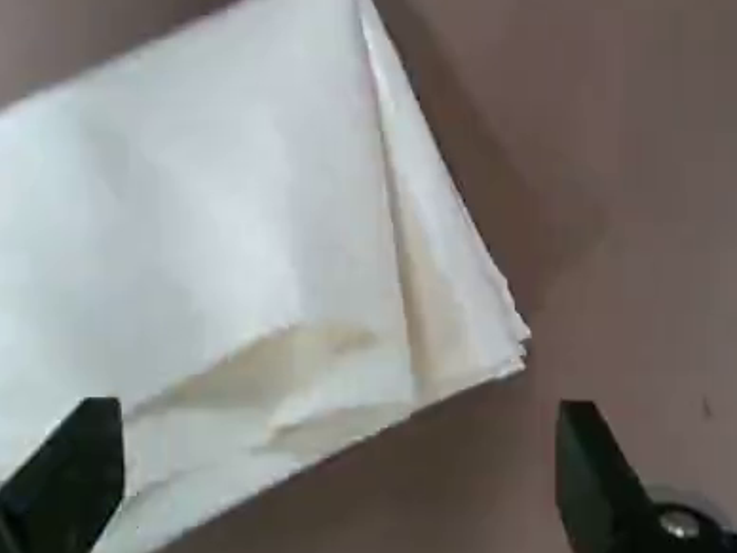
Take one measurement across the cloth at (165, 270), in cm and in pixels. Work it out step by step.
Physical size: about 19.3 cm
Opposite edges: (74, 79), (268, 487)
Apparent size = sqrt((268 - 74)^2 + (487 - 79)^2) = 452 px
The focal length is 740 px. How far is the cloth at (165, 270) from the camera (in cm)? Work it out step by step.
Depth = focal length * physical size / apparent size = 740 * 19.3 / 452 = 31.6 cm
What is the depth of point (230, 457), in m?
0.312
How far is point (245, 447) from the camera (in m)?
0.310
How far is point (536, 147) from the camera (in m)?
0.316
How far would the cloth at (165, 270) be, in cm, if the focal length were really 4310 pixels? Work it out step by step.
Depth = focal length * physical size / apparent size = 4310 * 19.3 / 452 = 184.0 cm
